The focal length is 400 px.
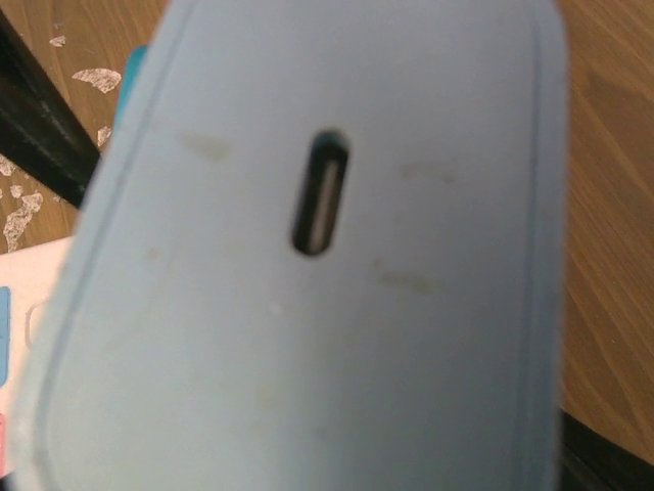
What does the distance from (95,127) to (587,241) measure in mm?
225

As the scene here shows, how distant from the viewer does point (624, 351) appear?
139 millimetres

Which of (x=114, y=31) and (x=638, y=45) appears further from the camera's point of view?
(x=114, y=31)

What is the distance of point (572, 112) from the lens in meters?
0.170

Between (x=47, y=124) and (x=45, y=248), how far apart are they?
72mm

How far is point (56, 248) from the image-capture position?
0.140 meters

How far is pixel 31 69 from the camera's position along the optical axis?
3.76 inches

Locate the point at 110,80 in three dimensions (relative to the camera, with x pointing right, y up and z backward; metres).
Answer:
(-0.111, 0.085, -0.202)

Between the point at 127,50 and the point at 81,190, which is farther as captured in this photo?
the point at 127,50

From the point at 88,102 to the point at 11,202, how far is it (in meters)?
0.060

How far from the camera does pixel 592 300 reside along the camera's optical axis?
14.5cm

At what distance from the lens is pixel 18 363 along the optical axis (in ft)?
0.422

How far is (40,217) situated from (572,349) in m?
0.228

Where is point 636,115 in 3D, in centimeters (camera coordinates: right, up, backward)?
(12.9, 5.6, -16.7)

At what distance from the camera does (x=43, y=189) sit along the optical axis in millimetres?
186

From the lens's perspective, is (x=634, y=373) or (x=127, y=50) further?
(x=127, y=50)

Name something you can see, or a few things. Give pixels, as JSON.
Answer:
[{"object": "plug", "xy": [322, 194]}]

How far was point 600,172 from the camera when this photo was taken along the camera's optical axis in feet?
0.526
